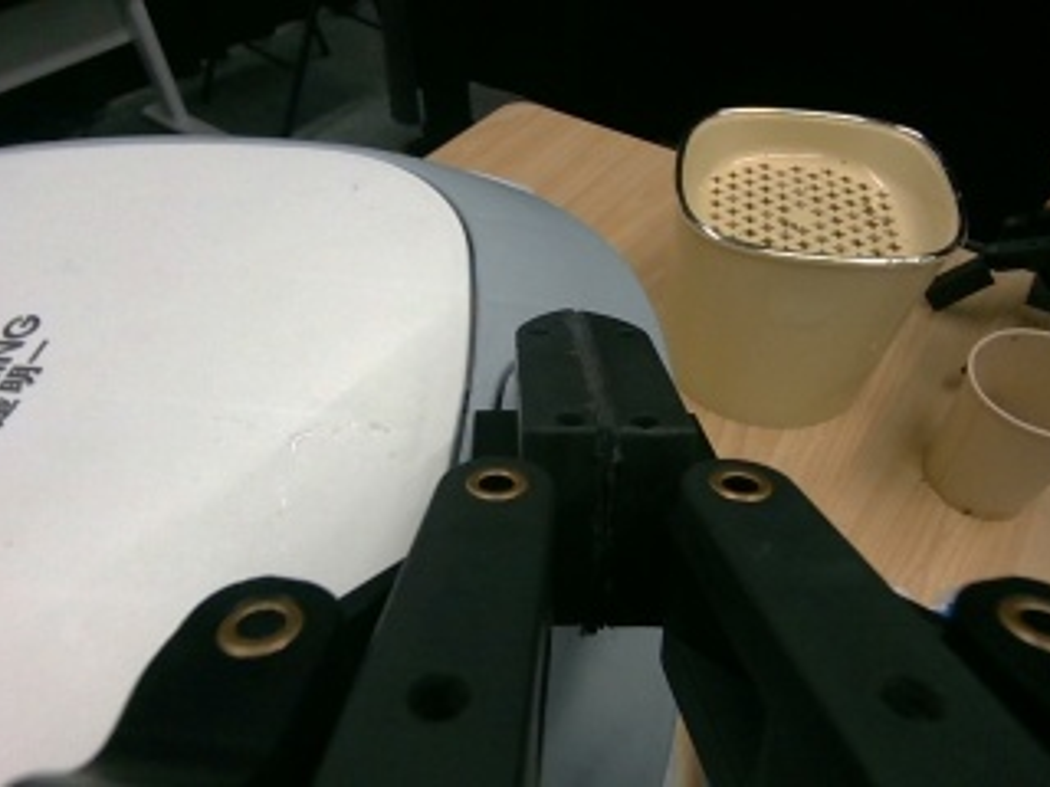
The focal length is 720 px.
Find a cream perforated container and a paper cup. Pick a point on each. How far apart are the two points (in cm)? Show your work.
Cream perforated container: pixel (821, 218), depth ≈ 38.9 cm
Paper cup: pixel (1048, 401), depth ≈ 36.9 cm
Gap in the image plane ≈ 14.9 cm
Depth gap = 38.9 - 36.9 = 2.0 cm
Straight-line distance = √(gap in the image plane² + depth gap²) = √(14.9² + 2.0²) = 15.0 cm
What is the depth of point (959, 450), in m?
0.363
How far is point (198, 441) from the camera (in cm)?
11.8
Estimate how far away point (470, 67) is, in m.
1.573
